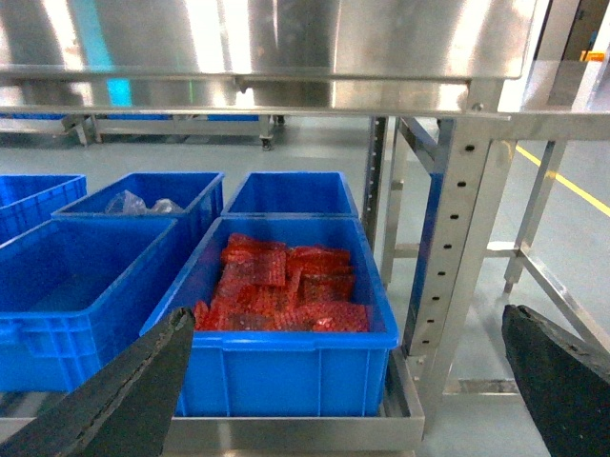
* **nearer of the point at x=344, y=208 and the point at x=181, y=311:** point at x=181, y=311
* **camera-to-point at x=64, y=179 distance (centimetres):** 139
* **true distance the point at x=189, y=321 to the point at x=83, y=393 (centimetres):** 3
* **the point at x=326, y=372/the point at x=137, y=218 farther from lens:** point at x=137, y=218
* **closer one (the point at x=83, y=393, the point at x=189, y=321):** point at x=83, y=393
